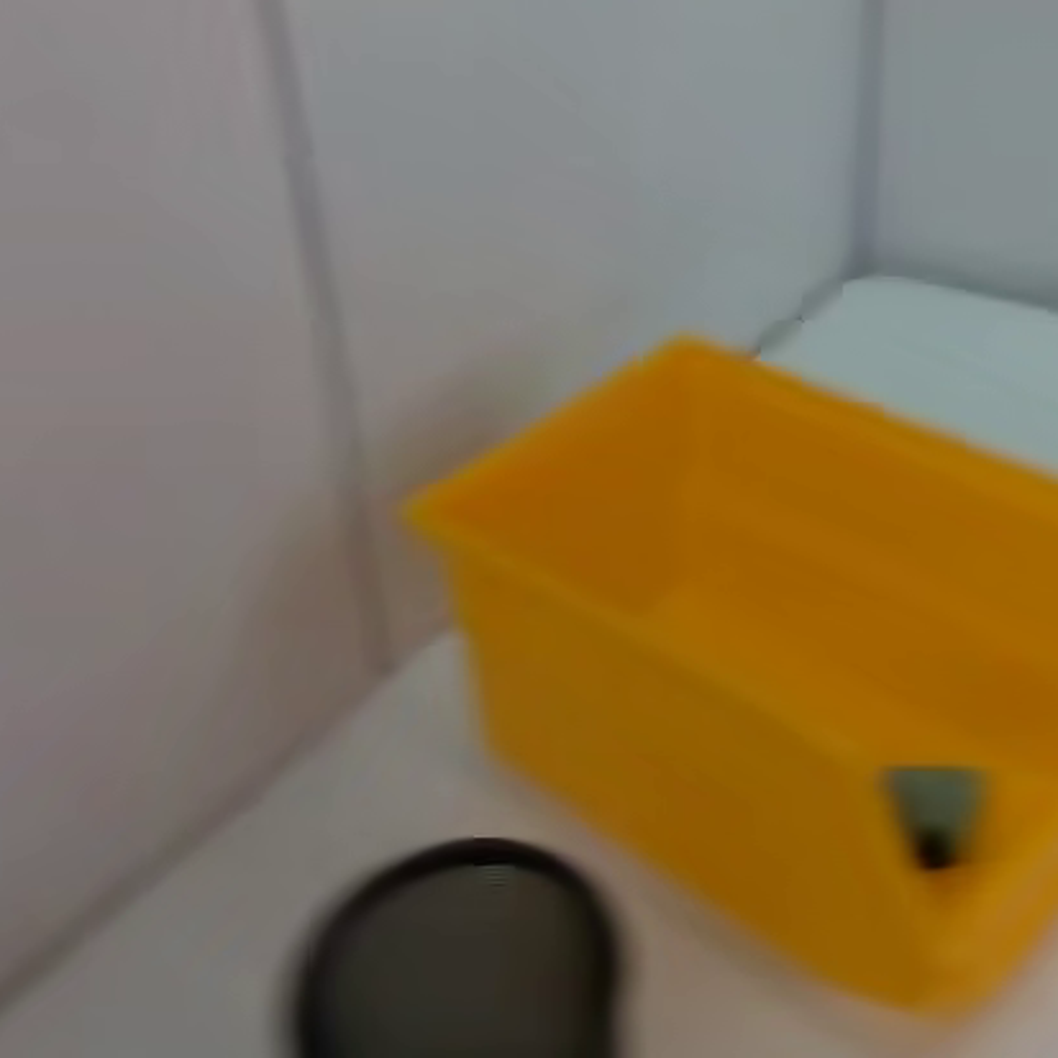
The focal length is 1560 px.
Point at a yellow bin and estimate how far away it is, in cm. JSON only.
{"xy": [749, 595], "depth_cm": 62.3}
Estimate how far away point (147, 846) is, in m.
0.538
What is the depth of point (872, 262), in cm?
89.1
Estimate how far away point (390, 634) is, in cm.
61.1
